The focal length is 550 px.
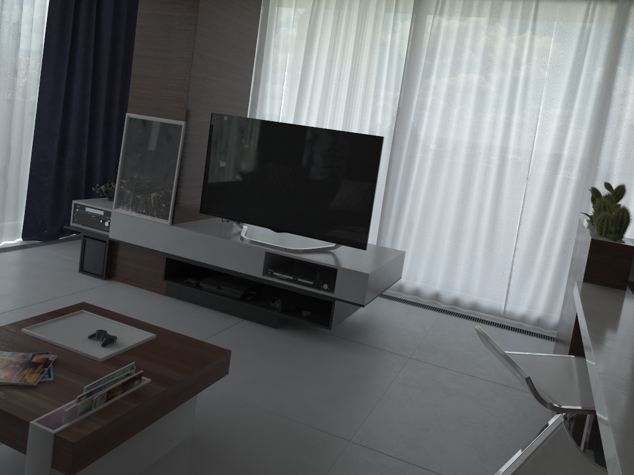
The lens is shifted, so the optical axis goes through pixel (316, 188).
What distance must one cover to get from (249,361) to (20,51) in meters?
3.17

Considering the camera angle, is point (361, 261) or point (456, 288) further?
point (456, 288)

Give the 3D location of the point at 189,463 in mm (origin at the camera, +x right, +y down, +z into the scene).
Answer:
(-468, 1008, 2003)

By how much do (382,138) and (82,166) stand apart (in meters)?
3.07

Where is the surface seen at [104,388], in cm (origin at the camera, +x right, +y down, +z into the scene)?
(-66, 62, 171)

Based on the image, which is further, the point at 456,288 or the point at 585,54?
the point at 456,288

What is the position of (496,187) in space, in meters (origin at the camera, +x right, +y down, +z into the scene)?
(1.40, -0.01, 4.26)

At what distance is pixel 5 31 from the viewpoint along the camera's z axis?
13.8ft

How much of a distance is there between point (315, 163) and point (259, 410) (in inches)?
61.1

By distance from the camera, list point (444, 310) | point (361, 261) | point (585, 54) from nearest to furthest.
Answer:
point (361, 261)
point (585, 54)
point (444, 310)

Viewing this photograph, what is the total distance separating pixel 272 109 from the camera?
5075 mm

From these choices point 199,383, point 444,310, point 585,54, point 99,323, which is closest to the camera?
point 199,383

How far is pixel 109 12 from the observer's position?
4997 millimetres

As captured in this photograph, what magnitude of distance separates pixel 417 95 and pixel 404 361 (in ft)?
7.39

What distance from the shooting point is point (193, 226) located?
3.74 m

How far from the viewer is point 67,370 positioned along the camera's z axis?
1869 millimetres

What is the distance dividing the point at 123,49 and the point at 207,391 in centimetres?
376

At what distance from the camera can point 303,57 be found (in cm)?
487

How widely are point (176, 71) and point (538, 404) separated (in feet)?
9.71

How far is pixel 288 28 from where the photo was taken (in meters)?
4.97

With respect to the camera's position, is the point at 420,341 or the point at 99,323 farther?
the point at 420,341

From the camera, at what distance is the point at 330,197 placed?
135 inches

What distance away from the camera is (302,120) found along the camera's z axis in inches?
196
